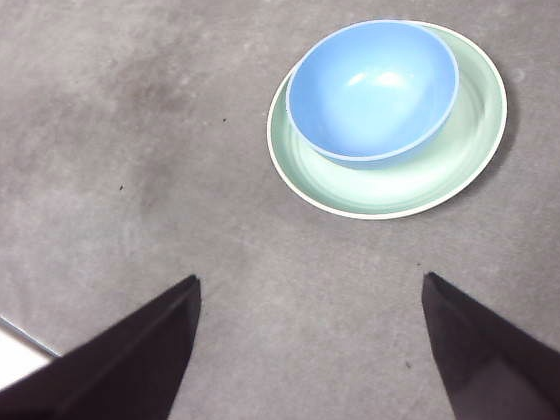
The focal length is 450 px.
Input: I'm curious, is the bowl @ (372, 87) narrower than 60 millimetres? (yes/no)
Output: No
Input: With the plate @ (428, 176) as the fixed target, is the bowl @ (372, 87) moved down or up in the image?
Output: Down
